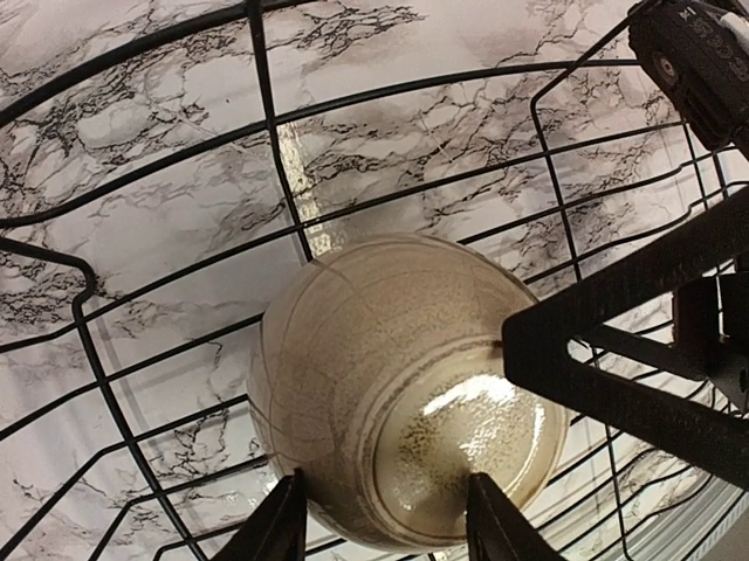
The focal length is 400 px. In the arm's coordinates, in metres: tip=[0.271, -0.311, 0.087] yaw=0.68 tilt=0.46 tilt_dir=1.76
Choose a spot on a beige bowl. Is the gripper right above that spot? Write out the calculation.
Beige bowl: pixel (380, 392)
Where the gripper would land: (384, 491)
Offset right in the image ≈ 0.000 m
Offset up in the image ≈ 0.028 m
Image right, in the arm's axes = (cos(yaw), sin(yaw)) = (cos(0.68), sin(0.68)) = (0.778, 0.629)
Image up, in the arm's axes = (-sin(yaw), cos(yaw)) = (-0.629, 0.778)
Move = offset right · image right + offset up · image up = 0.000 · (0.778, 0.629) + 0.028 · (-0.629, 0.778) = (-0.018, 0.022) m
New position = tip + move = (0.271, -0.311) + (-0.018, 0.022) = (0.253, -0.289) m
Length of the move = √((-0.018)² + 0.022²) = 0.028 m
Lined up (within 0.02 m)? 0.028 ≥ 0.02, so no
